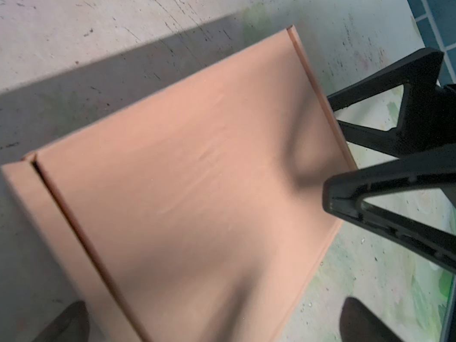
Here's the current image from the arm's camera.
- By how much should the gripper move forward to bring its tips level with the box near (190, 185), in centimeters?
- Still 3.0cm.
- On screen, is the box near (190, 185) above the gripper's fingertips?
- Yes.
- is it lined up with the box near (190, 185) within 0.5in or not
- no
